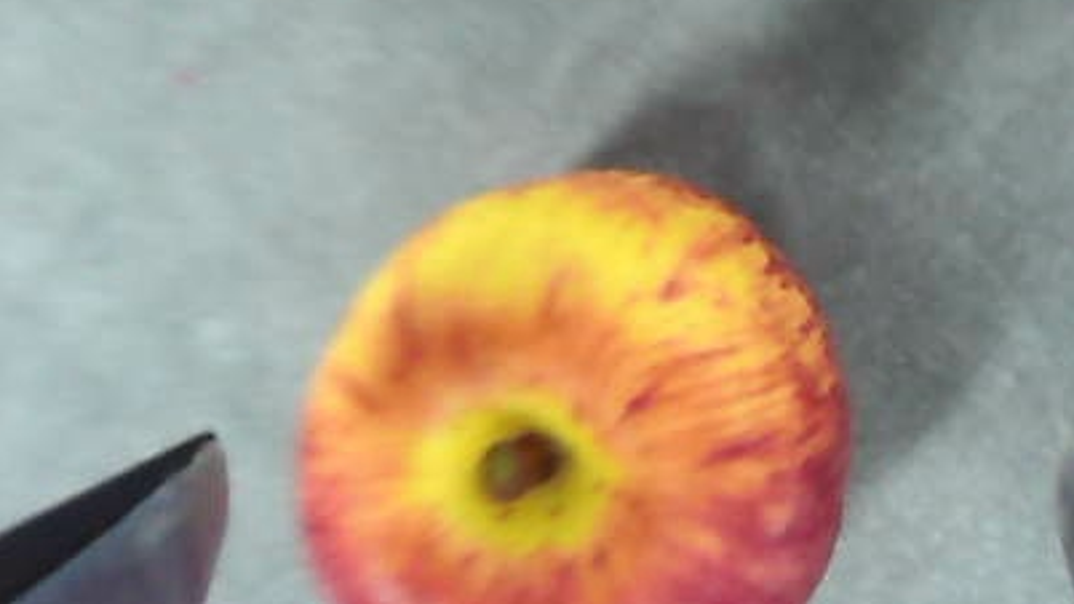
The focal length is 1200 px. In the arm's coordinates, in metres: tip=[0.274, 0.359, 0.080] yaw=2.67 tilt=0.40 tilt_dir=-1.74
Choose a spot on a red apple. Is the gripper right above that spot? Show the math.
Red apple: pixel (573, 455)
Spot straight below the gripper: (660, 460)
Offset right in the picture ≈ -0.011 m
Offset up in the picture ≈ -0.001 m
Picture right, in the arm's axes = (cos(yaw), sin(yaw)) = (cos(2.67), sin(2.67)) = (-0.891, 0.454)
Picture up, in the arm's axes = (-sin(yaw), cos(yaw)) = (-0.454, -0.891)
Move = offset right * picture right + offset up * picture up = -0.011 * (-0.891, 0.454) + (-0.001) * (-0.454, -0.891) = (0.010, -0.004) m
New position = tip + move = (0.274, 0.359) + (0.010, -0.004) = (0.284, 0.355) m
Length of the move = sqrt(0.010^2 + (-0.004)^2) = 0.011 m
Lined up (within 0.02 m)? 0.011 < 0.02, so yes
